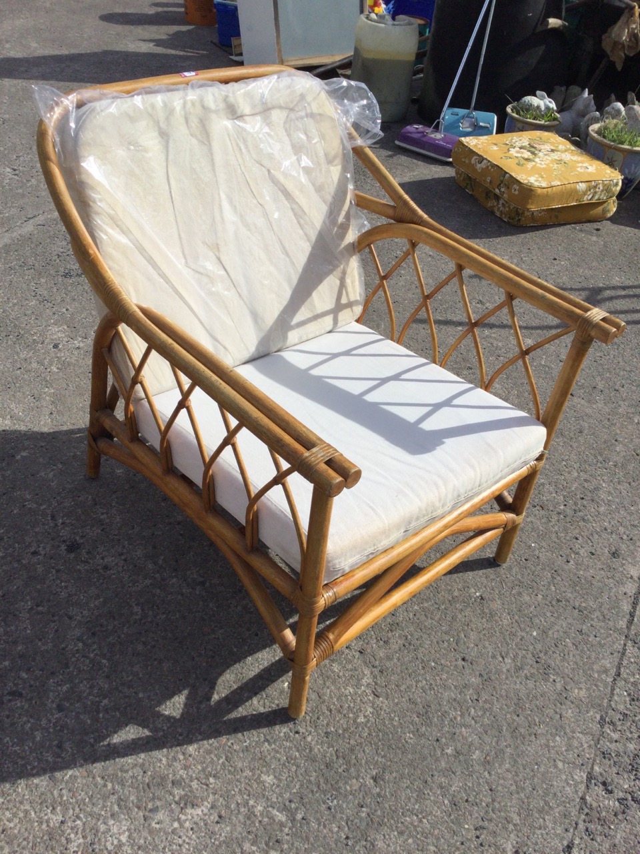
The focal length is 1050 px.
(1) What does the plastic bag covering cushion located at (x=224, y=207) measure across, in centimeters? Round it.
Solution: I'd estimate 65 cm.
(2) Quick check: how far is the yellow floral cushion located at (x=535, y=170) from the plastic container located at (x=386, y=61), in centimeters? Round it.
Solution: It's about 88 cm.
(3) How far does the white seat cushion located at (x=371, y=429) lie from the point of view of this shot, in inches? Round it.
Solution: 73 in from the camera.
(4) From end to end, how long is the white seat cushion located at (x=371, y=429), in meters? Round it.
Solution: close to 0.71 m
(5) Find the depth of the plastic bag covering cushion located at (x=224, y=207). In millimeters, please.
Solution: 1968 mm or so.
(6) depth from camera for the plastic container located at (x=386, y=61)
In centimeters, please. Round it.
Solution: It's roughly 367 cm from the lens.
